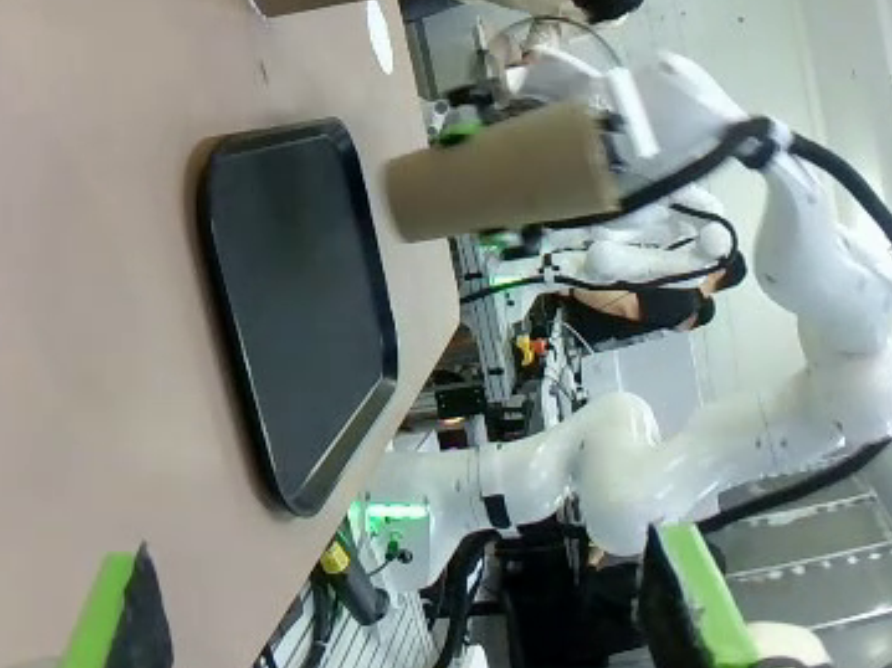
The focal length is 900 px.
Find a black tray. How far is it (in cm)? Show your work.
Pixel: (284, 197)
Edge pixels: (265, 131), (339, 478)
Apparent span = √((339 − 265)² + (478 − 131)²) = 355 px
Real span ≈ 27.3 cm
Depth = focal length × real span / apparent span = 900 × 27.3 / 355 = 69.2 cm
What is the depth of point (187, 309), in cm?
52.1
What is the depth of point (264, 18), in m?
0.714
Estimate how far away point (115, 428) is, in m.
0.424
